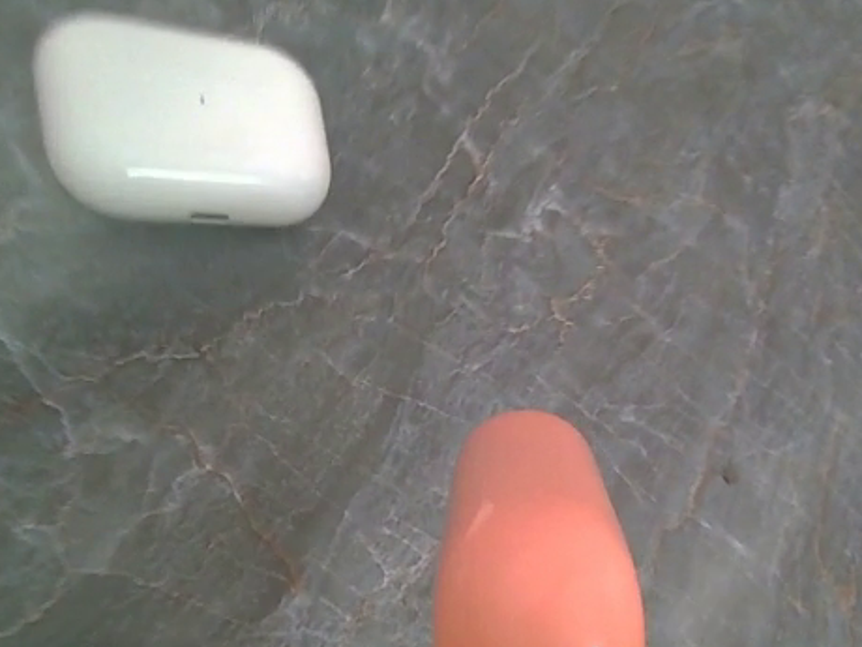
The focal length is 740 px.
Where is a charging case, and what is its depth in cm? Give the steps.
Position in the image: (171, 122)
Edge pixels: (176, 220), (186, 30)
Size in pixels = √((186 - 176)² + (220 - 30)²) = 190 px
Physical size ≈ 4.3 cm
Distance from the camera = focal length × physical size / size in pixels = 740 × 4.3 / 190 = 16.7 cm
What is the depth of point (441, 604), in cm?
7.1
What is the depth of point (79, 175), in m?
0.150
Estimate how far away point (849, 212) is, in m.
0.328
